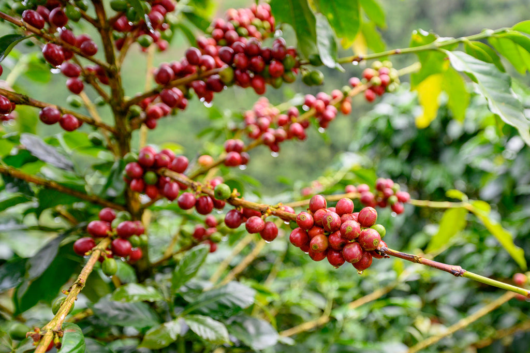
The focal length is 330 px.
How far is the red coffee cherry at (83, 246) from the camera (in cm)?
34.8
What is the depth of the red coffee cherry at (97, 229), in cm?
34.8
